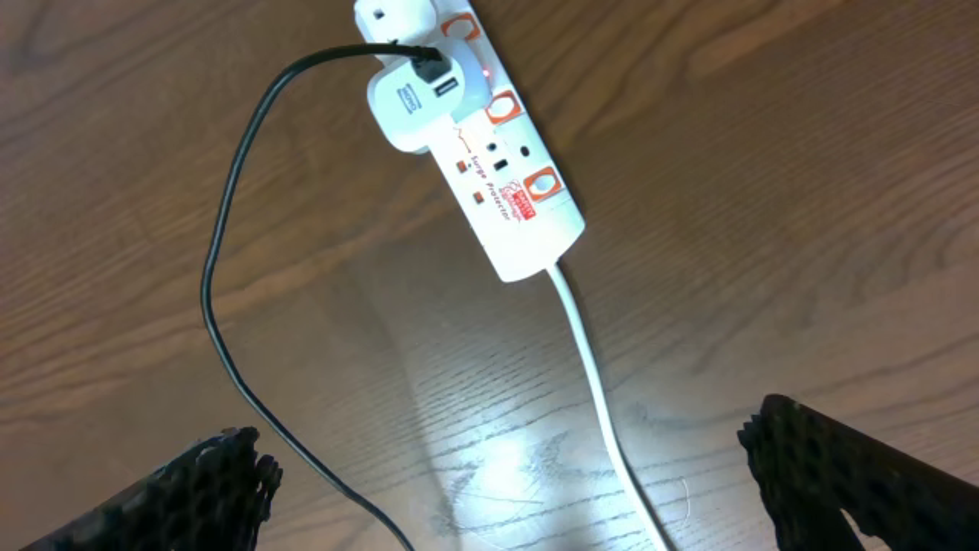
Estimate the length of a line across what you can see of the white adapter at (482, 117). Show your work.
True size: about 7.7 cm
Edge pixels: (418, 152), (519, 98)
Size in the image = sqrt((519 - 418)^2 + (152 - 98)^2) = 115 px
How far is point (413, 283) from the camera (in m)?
0.36
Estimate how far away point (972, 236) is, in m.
0.32
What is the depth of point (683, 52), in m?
0.32
